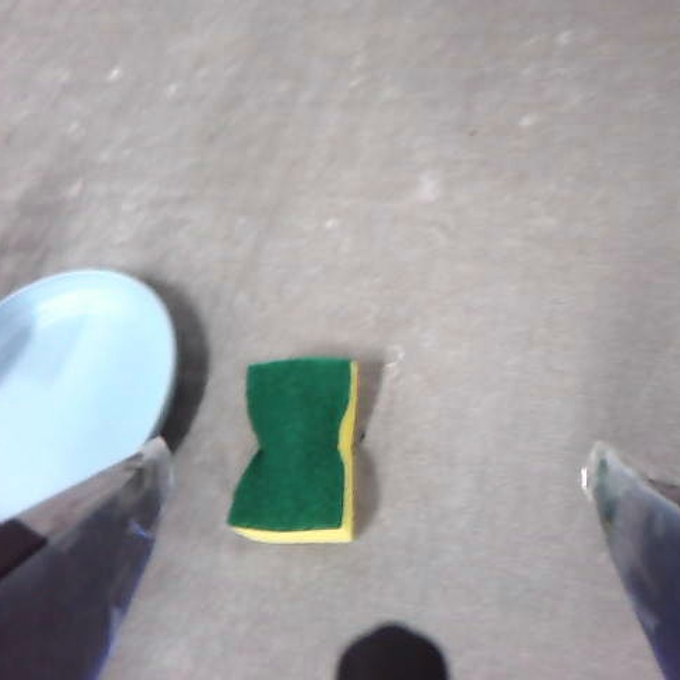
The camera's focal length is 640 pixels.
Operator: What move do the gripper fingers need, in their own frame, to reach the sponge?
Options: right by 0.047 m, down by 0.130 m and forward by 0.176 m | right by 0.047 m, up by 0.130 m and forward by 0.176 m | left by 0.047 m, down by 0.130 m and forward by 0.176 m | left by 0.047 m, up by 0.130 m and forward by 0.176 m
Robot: left by 0.047 m, down by 0.130 m and forward by 0.176 m
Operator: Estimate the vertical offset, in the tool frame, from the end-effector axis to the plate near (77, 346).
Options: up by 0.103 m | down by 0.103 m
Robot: down by 0.103 m
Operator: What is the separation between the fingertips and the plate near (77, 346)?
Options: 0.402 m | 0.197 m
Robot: 0.402 m
